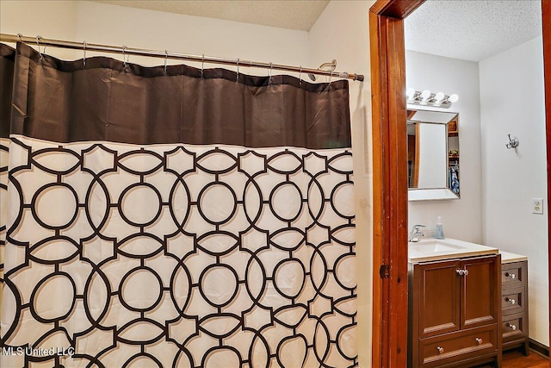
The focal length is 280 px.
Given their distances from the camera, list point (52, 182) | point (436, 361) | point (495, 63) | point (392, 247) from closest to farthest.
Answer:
point (52, 182) → point (392, 247) → point (436, 361) → point (495, 63)

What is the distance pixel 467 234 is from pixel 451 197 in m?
0.37

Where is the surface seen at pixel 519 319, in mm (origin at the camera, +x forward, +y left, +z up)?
(2033, -1752, -970)

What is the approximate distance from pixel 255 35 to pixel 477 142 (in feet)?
7.02

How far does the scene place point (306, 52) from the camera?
2092 mm

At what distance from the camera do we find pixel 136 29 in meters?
1.80

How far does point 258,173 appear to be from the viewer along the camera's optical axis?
3.54 feet

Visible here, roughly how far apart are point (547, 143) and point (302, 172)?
2.33 ft

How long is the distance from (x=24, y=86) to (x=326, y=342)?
1.39m

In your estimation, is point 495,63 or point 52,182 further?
point 495,63

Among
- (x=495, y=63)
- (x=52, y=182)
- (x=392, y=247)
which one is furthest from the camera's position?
(x=495, y=63)

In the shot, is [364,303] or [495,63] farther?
[495,63]

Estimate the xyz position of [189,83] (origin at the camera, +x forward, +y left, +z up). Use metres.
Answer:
(1.05, 0.32, 0.37)

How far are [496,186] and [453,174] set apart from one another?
334 mm

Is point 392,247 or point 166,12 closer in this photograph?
point 392,247

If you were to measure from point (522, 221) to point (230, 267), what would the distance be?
2.36 m

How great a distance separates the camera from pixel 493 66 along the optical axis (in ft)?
8.06

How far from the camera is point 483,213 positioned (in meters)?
2.51

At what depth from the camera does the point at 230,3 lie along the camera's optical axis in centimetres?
174

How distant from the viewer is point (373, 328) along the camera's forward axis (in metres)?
1.21

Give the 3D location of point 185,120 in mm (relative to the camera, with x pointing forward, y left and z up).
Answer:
(1036, 329, 233)

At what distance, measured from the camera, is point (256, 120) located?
1116 millimetres

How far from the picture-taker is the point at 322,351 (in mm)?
1139
